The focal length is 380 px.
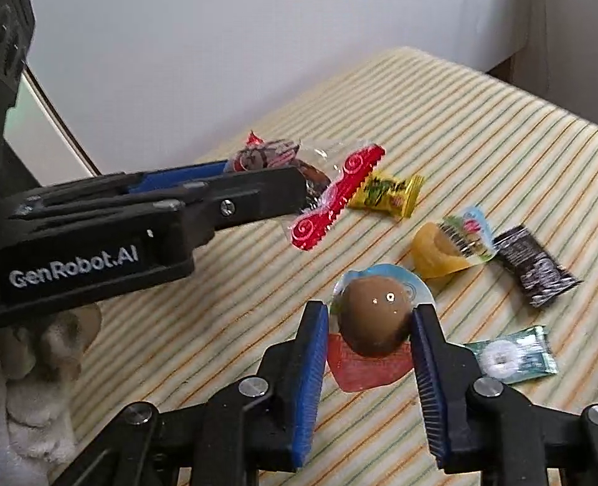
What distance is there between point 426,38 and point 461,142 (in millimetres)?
233

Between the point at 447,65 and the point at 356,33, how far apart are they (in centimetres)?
10.3

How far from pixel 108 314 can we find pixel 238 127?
19.8 centimetres

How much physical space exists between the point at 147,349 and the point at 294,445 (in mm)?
166

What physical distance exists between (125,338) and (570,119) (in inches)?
13.26

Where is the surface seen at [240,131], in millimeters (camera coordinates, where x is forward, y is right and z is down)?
(339, -56, -100)

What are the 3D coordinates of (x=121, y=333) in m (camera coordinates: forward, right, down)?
(0.221, -0.114, 0.058)

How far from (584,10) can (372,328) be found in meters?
0.560

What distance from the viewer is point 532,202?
0.189 meters

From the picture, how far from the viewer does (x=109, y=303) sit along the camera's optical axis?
0.240m

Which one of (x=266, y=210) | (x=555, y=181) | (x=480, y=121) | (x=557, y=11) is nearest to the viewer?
(x=266, y=210)

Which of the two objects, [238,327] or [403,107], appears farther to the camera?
[403,107]

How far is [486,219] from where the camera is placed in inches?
7.62

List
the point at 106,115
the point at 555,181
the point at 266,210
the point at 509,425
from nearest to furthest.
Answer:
the point at 509,425, the point at 266,210, the point at 555,181, the point at 106,115

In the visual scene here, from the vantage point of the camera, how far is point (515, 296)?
0.164 m

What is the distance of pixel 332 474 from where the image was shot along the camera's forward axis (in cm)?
14.2

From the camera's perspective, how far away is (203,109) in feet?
1.005

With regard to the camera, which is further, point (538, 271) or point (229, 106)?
point (229, 106)

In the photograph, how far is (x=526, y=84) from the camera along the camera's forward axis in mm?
542

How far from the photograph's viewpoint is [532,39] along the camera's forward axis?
18.63 inches

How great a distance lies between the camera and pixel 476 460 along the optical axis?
62mm

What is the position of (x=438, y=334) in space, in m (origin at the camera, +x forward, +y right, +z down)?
(0.099, 0.038, 0.026)
